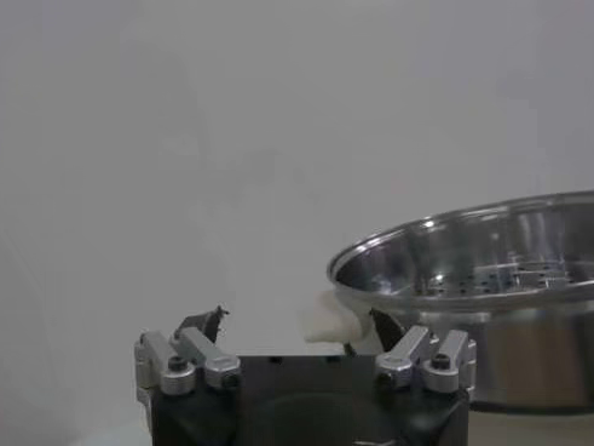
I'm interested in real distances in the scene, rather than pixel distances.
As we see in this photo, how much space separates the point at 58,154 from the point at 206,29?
28.2cm

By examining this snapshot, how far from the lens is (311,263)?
66.8cm

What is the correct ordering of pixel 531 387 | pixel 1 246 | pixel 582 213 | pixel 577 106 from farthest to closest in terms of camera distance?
pixel 577 106 → pixel 1 246 → pixel 582 213 → pixel 531 387

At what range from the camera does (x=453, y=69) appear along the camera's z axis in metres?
0.683

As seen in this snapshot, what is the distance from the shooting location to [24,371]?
0.580 meters

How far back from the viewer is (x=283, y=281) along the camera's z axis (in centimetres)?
66.0

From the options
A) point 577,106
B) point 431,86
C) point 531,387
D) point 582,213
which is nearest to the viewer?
point 531,387

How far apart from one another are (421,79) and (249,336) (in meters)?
0.513

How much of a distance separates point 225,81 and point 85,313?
412 mm

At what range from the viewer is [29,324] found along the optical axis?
1.880 feet

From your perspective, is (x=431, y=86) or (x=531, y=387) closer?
(x=531, y=387)

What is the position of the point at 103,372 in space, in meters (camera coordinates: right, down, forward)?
(-0.306, 0.235, 0.608)

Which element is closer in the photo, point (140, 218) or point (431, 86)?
point (140, 218)

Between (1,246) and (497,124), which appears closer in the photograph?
(1,246)

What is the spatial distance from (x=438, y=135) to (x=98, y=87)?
0.548 meters

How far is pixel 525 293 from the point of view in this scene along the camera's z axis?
237 millimetres

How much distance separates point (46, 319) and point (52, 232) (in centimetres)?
13.4

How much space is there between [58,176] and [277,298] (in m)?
0.382

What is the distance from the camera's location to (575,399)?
239mm

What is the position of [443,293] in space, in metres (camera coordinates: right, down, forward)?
(0.156, 0.076, 0.434)

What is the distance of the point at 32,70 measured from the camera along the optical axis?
534mm

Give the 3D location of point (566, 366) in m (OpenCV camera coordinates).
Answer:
(0.157, 0.083, 0.237)

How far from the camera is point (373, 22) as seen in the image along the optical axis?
634mm
